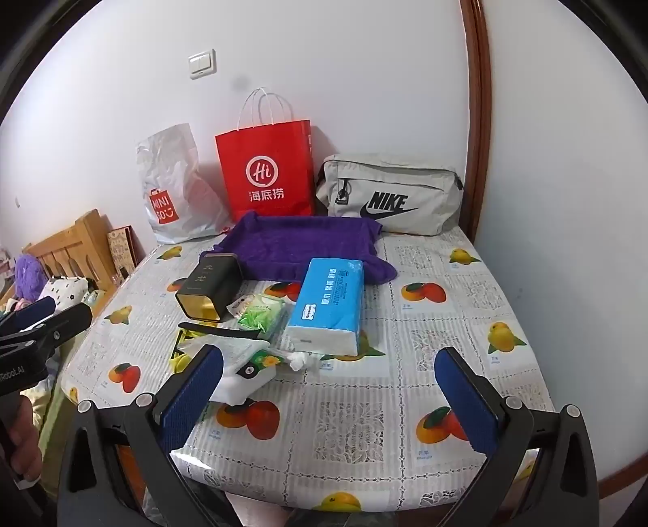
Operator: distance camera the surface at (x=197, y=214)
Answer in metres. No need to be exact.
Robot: 0.58 metres
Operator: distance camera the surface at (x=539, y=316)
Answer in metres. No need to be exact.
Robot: 0.42 metres
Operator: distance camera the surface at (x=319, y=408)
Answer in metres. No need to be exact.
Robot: 0.27 metres
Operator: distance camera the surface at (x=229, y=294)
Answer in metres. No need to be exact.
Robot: 0.42 metres
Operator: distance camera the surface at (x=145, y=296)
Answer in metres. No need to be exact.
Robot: 0.46 metres
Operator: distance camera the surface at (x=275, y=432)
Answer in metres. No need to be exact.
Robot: 0.25 metres
